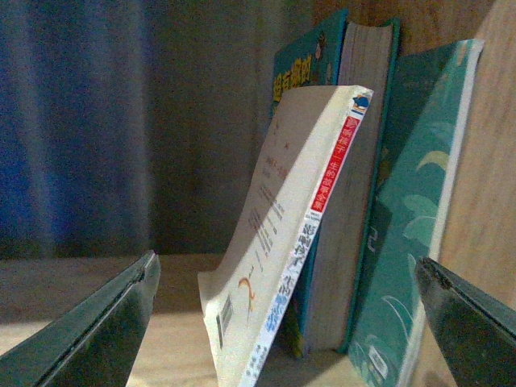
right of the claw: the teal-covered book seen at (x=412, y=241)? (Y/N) Y
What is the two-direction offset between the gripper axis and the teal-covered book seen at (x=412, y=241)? right by 7.8 cm, down by 4.2 cm
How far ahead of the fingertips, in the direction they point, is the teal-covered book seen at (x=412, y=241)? about 6.7 cm
